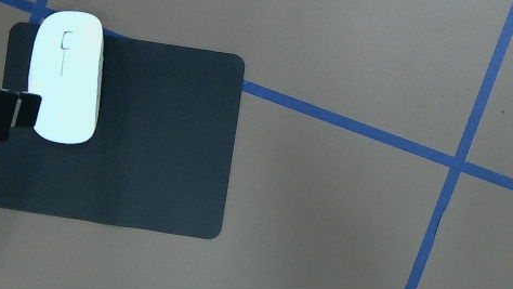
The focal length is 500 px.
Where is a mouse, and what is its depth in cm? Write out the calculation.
Position in the image: (65, 66)
Endpoints: (59, 142), (69, 11)
Size in the image = sqrt((69 - 59)^2 + (142 - 11)^2) = 131 px
Actual size: about 11.1 cm
Depth = focal length * actual size / size in the image = 500 * 11.1 / 131 = 42.4 cm
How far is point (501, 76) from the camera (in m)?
0.443
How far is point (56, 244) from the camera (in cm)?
44.2
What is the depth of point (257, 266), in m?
0.444
